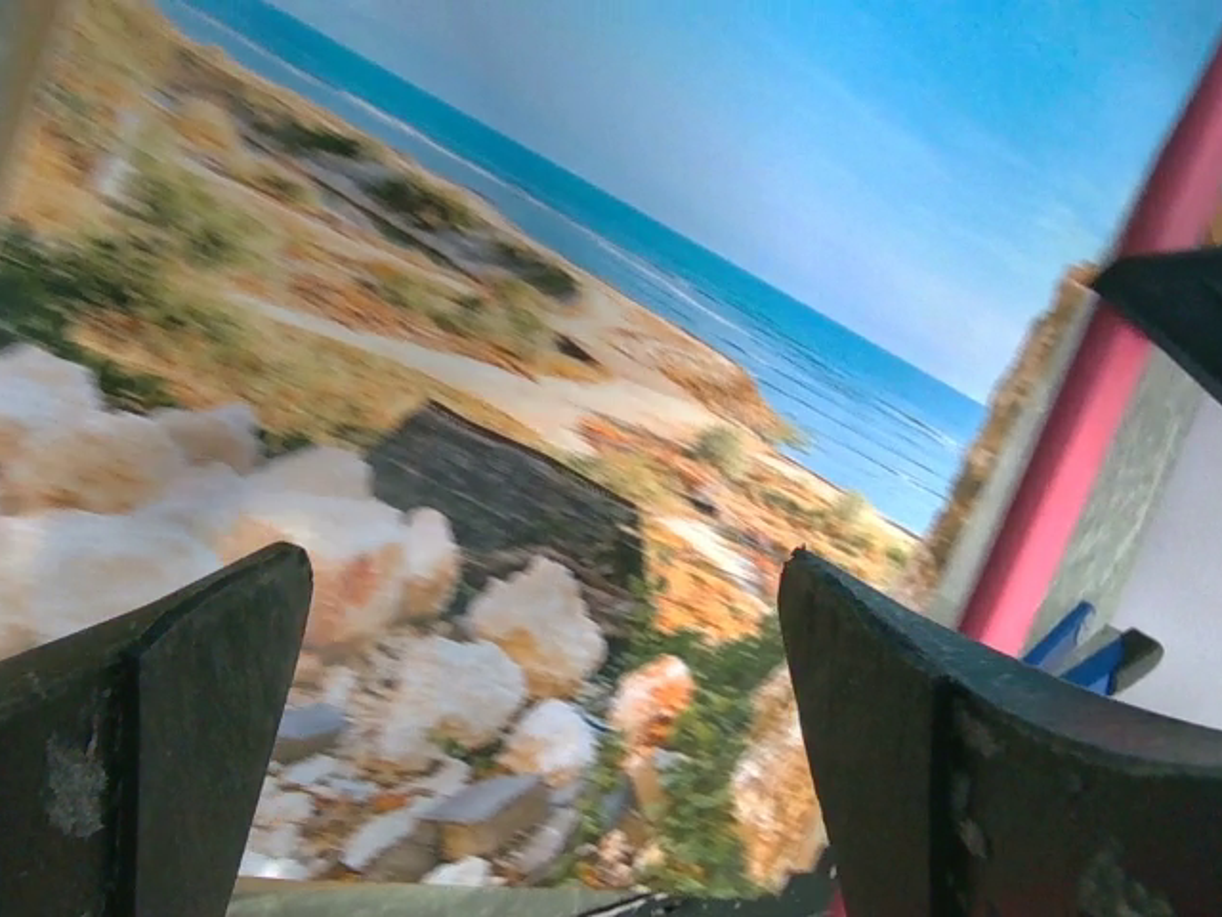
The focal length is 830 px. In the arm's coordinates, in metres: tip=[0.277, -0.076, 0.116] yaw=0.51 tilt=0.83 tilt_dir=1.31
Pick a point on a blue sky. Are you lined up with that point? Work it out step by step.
Blue sky: pixel (892, 148)
Going straight down, the gripper lands at: (378, 462)
Gap right in the picture ≈ 0.149 m
Gap up in the picture ≈ 0.076 m
Picture right, in the arm's axes = (cos(yaw), sin(yaw)) = (cos(0.51), sin(0.51)) = (0.873, 0.488)
Picture up, in the arm's axes = (-sin(yaw), cos(yaw)) = (-0.488, 0.873)
Move = gap right × picture right + gap up × picture up = 0.149 × (0.873, 0.488) + 0.076 × (-0.488, 0.873) = (0.093, 0.139) m
New position = tip + move = (0.277, -0.076) + (0.093, 0.139) = (0.370, 0.063) m
Length of the move = √(0.093² + 0.139²) = 0.167 m
Lined up (within 0.02 m)? 0.167 ≥ 0.02, so no
